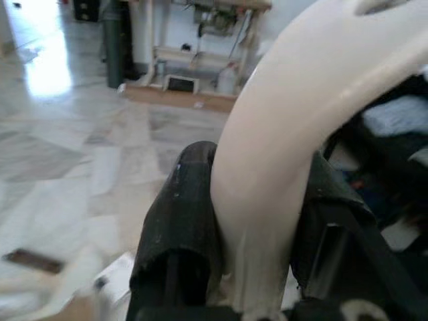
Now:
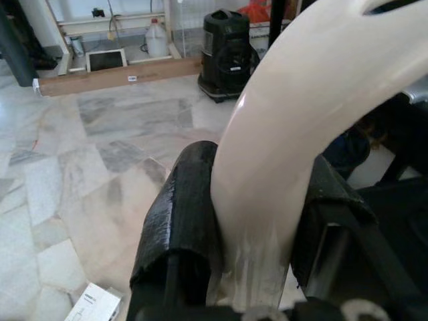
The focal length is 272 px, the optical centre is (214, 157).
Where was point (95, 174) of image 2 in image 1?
[149, 171]
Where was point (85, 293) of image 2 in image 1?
[120, 259]
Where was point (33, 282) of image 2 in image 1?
[80, 238]
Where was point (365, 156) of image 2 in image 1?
[393, 222]
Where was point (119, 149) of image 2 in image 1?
[172, 157]
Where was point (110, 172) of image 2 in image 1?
[161, 172]
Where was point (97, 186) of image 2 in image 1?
[149, 180]
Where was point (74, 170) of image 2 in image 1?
[133, 162]
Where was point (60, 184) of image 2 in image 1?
[119, 169]
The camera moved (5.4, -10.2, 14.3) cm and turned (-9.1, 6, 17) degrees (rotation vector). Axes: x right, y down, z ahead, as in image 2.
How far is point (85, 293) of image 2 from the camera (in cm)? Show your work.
In image 1: (120, 259)
Lens distortion: small
With the camera's turn undone = (120, 259) rotated by (9.1, -6, -17) degrees = (121, 242)
Disparity in y = 242 - 293 = -51 px
Pixels from centre = 242 - 157 = 85 px
Depth = (focal length · move down - pixels from centre · move ahead) / disparity = (272 · (-10.2) - 85 · 14.3) / (-51) = (-2774.4 - 1215.5) / (-51) = -3989.9 / (-51) = 78.2 cm
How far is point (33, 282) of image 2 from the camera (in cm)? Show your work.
In image 1: (80, 238)
Lens distortion: small
With the camera's turn undone = (80, 238) rotated by (9.1, -6, -17) degrees = (74, 236)
Disparity in y = 236 - 282 = -46 px
Pixels from centre = 236 - 157 = 79 px
Depth = (focal length · move down - pixels from centre · move ahead) / disparity = (272 · (-10.2) - 79 · 14.3) / (-46) = (-2774.4 - 1129.7) / (-46) = -3904.1 / (-46) = 84.9 cm
